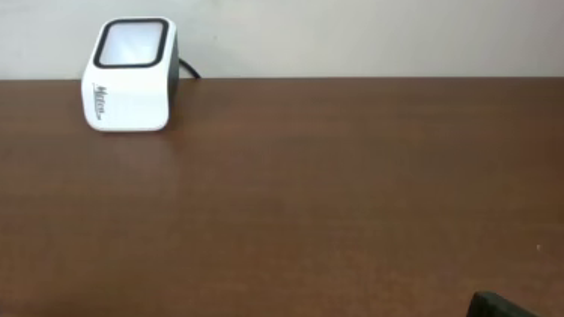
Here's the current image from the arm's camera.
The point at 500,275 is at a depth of 338 mm.
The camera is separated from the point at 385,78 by 619 mm.
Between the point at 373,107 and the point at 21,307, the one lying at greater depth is the point at 373,107.
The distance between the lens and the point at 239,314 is 305 mm.
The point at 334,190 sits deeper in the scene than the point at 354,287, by 91 mm.
